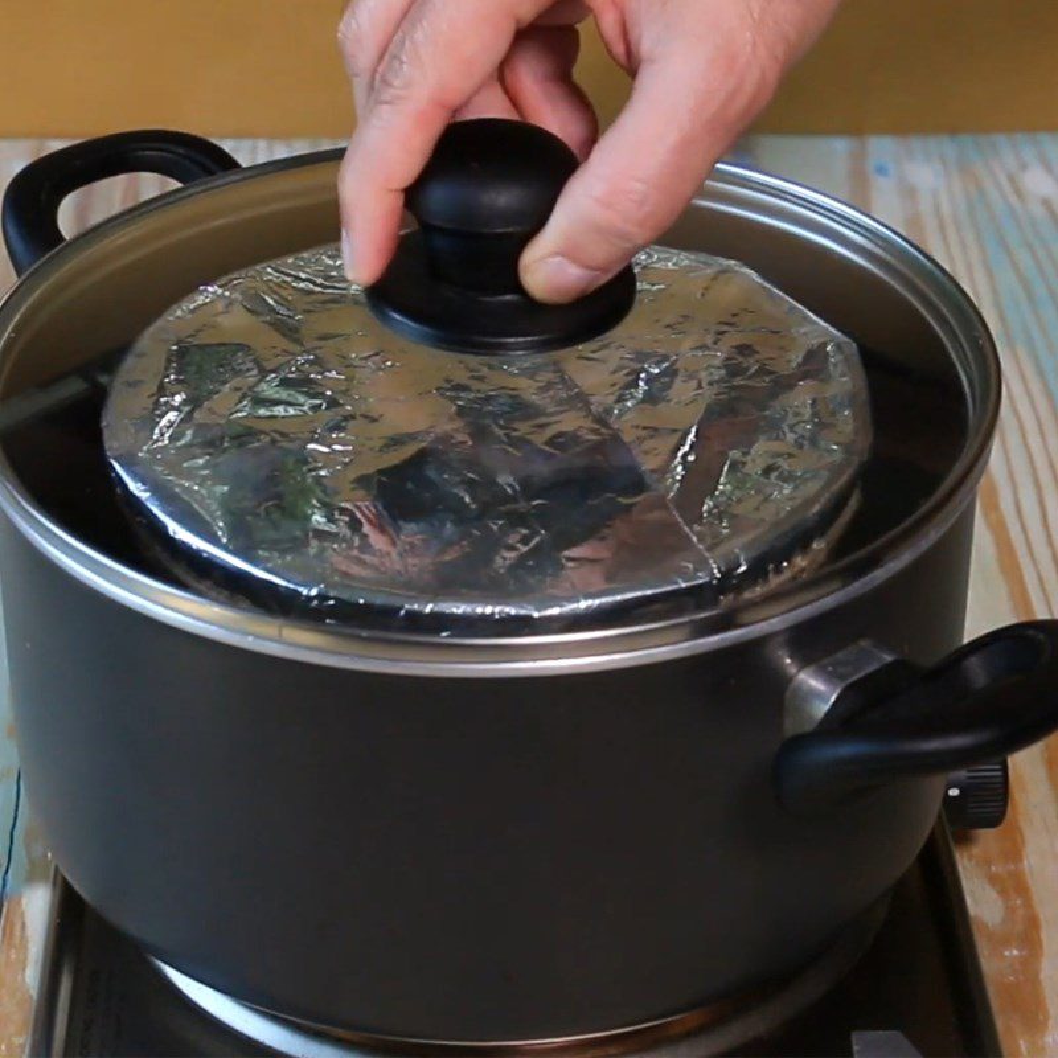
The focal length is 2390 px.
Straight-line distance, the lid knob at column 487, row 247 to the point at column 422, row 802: 5.1 in.
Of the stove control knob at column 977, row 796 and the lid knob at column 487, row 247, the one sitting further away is the stove control knob.
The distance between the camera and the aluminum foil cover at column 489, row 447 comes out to 21.5 in.
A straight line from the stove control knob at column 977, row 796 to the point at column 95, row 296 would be 10.5 in long.
